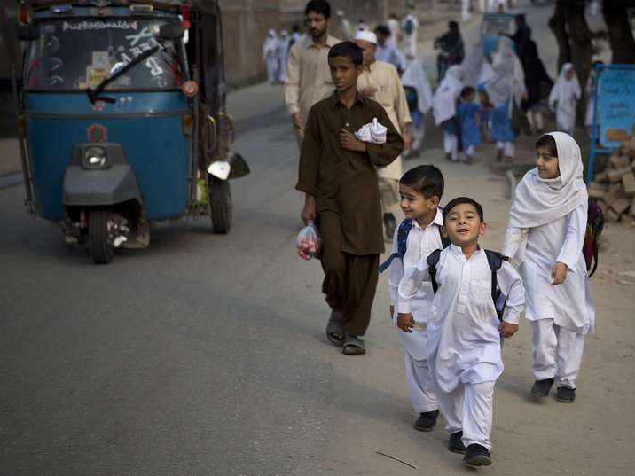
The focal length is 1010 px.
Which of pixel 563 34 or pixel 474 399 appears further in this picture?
pixel 563 34

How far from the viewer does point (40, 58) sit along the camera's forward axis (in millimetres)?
9365

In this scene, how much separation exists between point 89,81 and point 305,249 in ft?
12.5

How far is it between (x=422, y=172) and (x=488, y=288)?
71cm

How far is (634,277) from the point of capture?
9134 mm

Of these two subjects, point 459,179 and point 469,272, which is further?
point 459,179

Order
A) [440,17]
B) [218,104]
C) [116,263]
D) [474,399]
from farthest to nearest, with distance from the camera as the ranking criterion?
[440,17]
[218,104]
[116,263]
[474,399]

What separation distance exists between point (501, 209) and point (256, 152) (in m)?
6.61

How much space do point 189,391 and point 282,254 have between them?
396 centimetres

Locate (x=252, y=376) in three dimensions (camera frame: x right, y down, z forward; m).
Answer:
(-0.39, 0.84, 6.13)

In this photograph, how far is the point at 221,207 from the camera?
1037 centimetres

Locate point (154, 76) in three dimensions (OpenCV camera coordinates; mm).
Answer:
(-1506, -1494, 9383)

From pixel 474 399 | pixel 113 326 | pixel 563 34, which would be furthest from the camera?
pixel 563 34

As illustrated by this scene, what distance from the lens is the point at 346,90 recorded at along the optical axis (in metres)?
6.34

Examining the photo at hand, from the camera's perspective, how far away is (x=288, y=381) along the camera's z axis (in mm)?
6044

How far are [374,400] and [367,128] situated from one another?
1689 mm

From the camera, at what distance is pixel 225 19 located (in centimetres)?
3430

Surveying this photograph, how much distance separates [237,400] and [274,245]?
448 centimetres

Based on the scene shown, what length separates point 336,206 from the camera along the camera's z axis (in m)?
6.50

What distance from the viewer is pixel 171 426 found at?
5.23 meters

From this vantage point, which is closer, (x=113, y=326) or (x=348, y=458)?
(x=348, y=458)

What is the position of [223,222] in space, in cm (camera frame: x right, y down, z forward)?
(-96, -16, 1045)

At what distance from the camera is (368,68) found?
9.41 meters
